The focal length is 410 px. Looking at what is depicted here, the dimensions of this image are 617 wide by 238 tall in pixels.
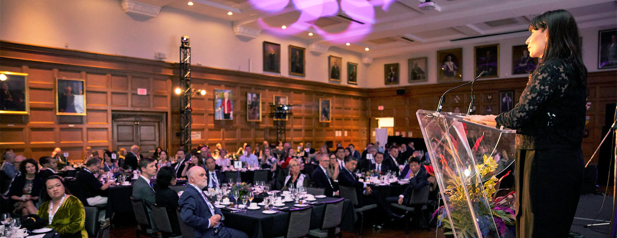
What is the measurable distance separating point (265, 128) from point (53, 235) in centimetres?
1177

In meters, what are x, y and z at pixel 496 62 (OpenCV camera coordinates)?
(7.74, -2.30, 16.70)

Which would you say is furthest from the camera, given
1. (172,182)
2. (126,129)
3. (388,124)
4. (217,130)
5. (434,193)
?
(388,124)

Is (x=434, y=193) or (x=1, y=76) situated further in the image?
(x=1, y=76)

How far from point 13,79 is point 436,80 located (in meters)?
15.5

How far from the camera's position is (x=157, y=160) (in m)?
10.7

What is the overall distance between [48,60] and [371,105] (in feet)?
46.6

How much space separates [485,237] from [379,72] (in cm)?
1867

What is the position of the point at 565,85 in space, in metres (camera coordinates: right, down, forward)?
(1.07, -0.14, 1.69)

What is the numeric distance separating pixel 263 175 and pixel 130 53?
554cm

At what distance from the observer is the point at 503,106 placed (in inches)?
663

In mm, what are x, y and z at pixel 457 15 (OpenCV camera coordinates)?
(4695, -3274, 12844)

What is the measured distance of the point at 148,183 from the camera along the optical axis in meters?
5.80

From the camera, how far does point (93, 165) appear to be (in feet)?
23.6

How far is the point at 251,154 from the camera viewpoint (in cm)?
1183

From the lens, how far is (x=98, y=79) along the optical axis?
11086 mm

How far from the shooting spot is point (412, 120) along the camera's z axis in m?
18.8

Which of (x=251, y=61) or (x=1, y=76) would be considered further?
(x=251, y=61)

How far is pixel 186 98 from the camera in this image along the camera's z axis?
41.5 feet

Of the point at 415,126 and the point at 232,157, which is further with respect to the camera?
the point at 415,126

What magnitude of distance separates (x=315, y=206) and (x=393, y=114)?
14859 mm

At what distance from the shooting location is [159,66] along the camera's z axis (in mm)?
12266

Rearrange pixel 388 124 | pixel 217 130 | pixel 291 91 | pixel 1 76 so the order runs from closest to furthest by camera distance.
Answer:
1. pixel 1 76
2. pixel 217 130
3. pixel 291 91
4. pixel 388 124
